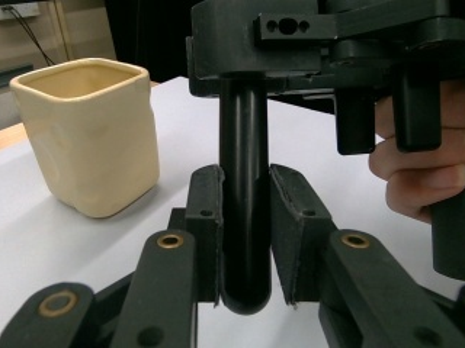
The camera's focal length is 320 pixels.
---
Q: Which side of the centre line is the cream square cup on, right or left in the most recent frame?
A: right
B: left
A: B
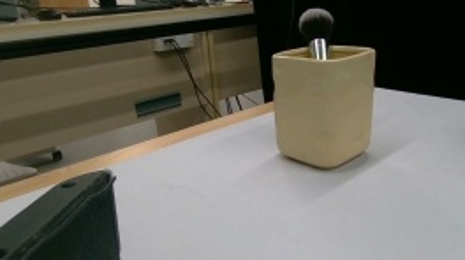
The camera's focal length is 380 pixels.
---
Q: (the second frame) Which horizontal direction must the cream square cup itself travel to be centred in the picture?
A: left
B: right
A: A
